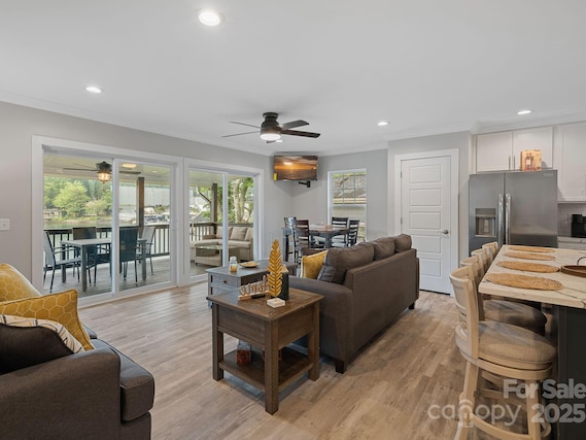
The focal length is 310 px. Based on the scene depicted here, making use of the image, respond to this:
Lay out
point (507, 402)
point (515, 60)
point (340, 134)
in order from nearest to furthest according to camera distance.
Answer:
point (507, 402), point (515, 60), point (340, 134)

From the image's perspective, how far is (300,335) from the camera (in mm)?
2250

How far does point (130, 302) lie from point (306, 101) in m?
3.61

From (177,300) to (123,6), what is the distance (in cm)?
356

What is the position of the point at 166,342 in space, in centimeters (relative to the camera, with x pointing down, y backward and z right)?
(122, -298, -126)

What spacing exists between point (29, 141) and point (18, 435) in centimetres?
364

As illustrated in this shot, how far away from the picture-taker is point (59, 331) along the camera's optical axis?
1.23 metres

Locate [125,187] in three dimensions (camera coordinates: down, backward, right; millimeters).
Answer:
(-492, -4473, -2519)

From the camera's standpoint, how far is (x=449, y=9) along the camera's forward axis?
79.0 inches

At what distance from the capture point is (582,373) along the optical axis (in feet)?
4.68

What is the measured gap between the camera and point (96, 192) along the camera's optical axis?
4257 millimetres

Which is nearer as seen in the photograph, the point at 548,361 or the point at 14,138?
the point at 548,361

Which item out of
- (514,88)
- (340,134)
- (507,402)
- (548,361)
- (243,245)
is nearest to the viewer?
(548,361)

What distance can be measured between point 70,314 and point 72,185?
11.0 ft

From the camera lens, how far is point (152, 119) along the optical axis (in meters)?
4.22

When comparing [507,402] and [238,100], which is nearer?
[507,402]

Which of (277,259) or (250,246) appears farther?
(250,246)

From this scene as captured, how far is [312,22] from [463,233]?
12.9 ft

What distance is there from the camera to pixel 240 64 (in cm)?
269

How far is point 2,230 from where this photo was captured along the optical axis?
3.27m

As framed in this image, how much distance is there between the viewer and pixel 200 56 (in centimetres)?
253

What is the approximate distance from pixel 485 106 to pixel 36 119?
544 centimetres

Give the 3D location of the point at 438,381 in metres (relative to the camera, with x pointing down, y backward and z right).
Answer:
(1.25, -2.41, 1.12)
